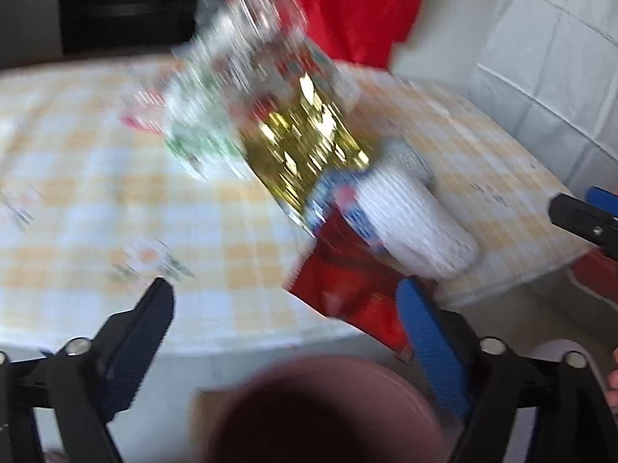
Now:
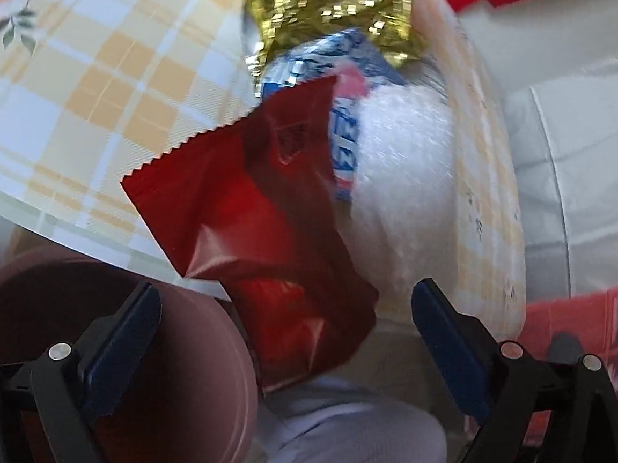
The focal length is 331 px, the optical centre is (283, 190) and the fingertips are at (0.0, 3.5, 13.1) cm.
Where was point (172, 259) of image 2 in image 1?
[319, 314]
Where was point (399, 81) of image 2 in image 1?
[369, 173]
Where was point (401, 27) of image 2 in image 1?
[350, 141]
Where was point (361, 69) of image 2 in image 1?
[346, 182]
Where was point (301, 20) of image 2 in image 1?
[303, 182]
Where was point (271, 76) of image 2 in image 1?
[309, 219]
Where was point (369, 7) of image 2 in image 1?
[327, 146]
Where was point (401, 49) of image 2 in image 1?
[359, 153]
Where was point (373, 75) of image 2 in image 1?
[353, 180]
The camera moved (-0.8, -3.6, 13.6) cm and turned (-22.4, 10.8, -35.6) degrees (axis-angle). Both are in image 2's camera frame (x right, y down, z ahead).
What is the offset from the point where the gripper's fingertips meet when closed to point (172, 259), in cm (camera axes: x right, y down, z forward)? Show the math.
Same point in image 1: (319, 314)
Lens distortion: too large to triangulate
Estimated depth ≈ 10.1 cm
Right of the camera ≈ -3.6 cm
Down from the camera ≈ 2.2 cm
From the fingertips = (right, down, depth) - fingertips = (-3.6, 2.2, 10.1) - (0.0, 3.5, 13.1) = (-3.6, -1.3, -3.0) cm
Between the fingers? no
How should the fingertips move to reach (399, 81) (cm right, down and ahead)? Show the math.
Same point in image 1: (369, 173)
Lens distortion: too large to triangulate
Estimated depth ≈ 18.4 cm
Right of the camera ≈ 7.0 cm
Down from the camera ≈ -6.6 cm
From the fingertips = (right, down, depth) - fingertips = (7.0, -6.6, 18.4) - (0.0, 3.5, 13.1) = (7.0, -10.1, 5.3) cm
Between the fingers? no
